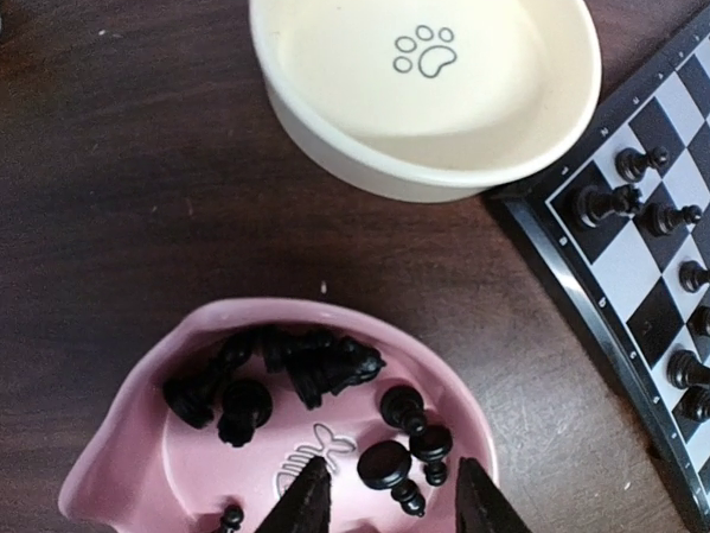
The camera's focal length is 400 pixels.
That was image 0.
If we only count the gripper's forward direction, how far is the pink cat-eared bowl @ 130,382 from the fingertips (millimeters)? 7 millimeters
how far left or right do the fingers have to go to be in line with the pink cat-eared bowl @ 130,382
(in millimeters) 74 millimeters left
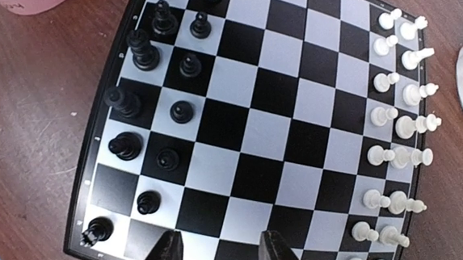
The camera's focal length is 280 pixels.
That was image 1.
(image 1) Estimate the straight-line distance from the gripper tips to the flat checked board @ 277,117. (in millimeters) 117 millimeters
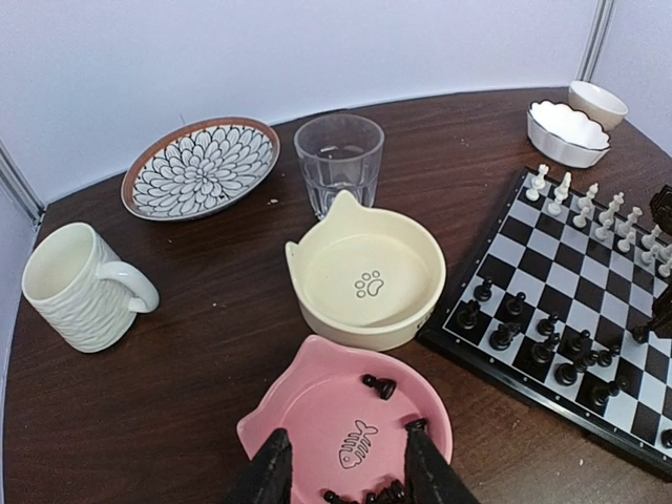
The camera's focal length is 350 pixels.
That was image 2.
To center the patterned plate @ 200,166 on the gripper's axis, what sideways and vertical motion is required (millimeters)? 199 millimeters left; 25 millimeters up
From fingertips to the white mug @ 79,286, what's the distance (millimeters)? 260 millimeters
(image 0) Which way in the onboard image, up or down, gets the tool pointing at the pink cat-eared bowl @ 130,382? up
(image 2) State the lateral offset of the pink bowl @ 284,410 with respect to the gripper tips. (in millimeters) 47 millimeters left
